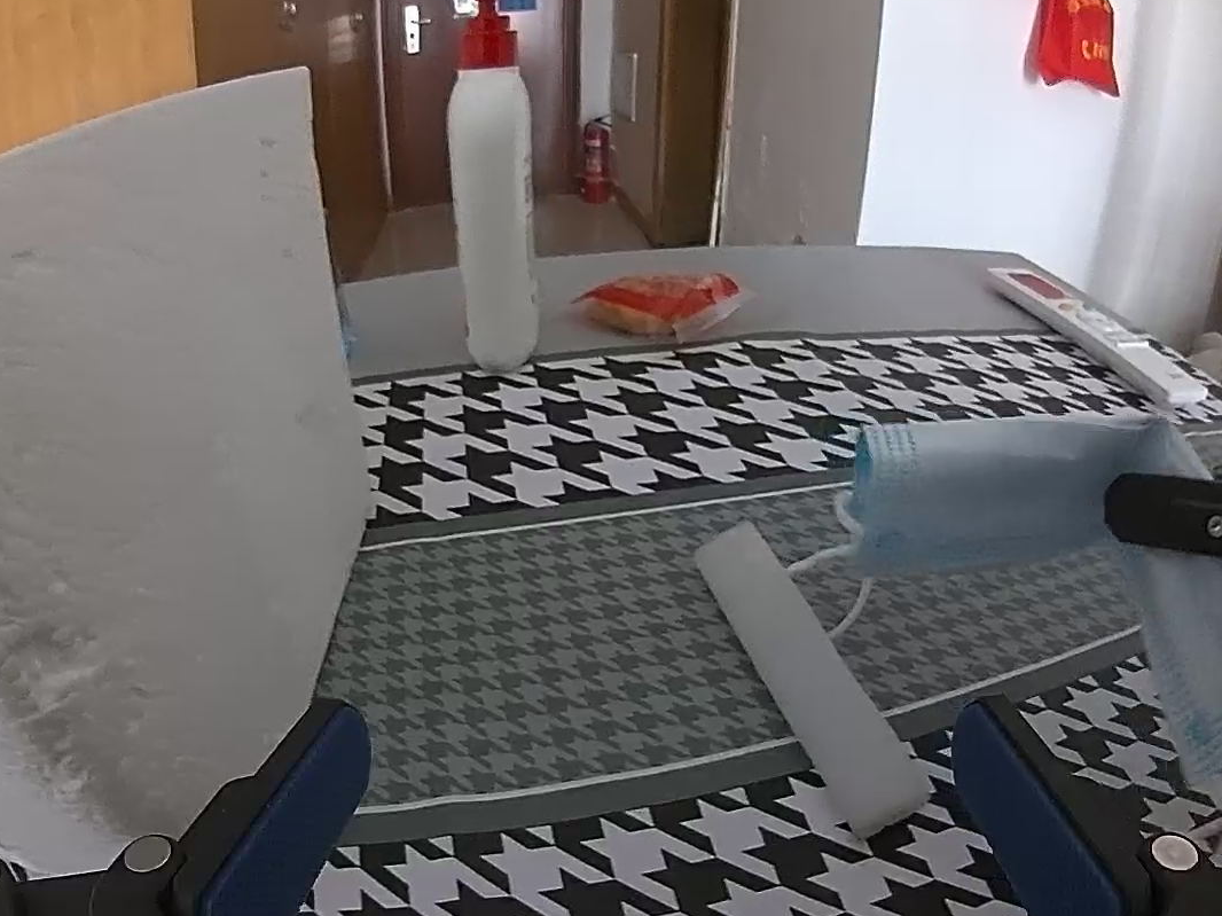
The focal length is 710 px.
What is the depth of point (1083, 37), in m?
1.024
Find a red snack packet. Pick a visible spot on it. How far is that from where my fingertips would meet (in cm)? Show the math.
Where the fingertips would meet: pixel (657, 680), depth ≈ 13.1 cm
Red snack packet: pixel (668, 306), depth ≈ 36.1 cm
Ahead = object depth − fingertip depth = 36.1 − 13.1 = 23.0 cm
Right of the fingertips ≈ 0.5 cm
Down from the fingertips ≈ -13.4 cm
Distance = √(ahead² + right² + down²) = √(23.0² + 0.5² + (-13.4)²) = 26.6 cm
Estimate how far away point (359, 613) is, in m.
0.210
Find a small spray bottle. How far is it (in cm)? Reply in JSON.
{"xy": [491, 109], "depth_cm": 26.9}
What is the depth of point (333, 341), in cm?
20.3
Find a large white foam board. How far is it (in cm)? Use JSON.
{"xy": [52, 467], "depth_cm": 7.7}
